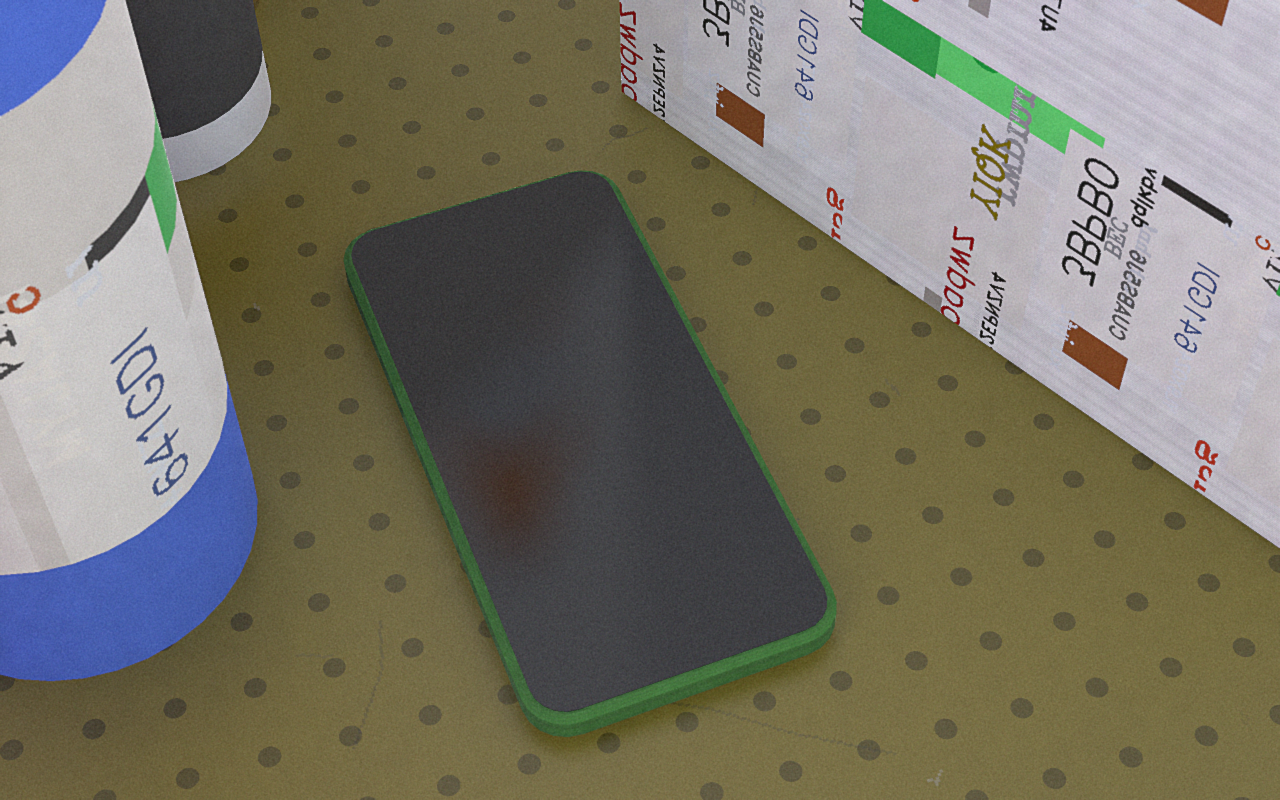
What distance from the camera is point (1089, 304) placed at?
17.31 inches

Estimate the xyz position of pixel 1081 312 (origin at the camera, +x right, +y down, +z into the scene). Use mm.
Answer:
(94, -19, 443)

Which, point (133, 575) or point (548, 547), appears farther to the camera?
point (548, 547)

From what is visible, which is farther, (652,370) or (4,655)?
(652,370)

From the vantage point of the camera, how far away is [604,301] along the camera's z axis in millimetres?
475

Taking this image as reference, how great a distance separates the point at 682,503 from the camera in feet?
1.445

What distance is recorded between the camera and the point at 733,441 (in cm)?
45.0

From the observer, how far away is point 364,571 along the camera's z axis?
1.446 ft

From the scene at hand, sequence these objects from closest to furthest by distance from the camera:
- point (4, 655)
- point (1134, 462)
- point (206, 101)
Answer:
point (4, 655) < point (1134, 462) < point (206, 101)

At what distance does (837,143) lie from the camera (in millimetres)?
472

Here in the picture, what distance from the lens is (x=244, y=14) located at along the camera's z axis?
495mm

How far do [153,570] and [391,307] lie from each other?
0.306ft

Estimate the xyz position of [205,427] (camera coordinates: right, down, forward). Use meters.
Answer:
(-0.084, 0.005, 0.404)

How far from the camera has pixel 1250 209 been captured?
388mm

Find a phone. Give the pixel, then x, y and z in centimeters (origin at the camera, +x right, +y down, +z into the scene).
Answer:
(585,454), at (-1.2, 1.2, 44.9)

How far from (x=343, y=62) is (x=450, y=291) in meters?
0.091

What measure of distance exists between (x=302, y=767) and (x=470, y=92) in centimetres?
19.2

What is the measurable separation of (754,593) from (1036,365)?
0.090m
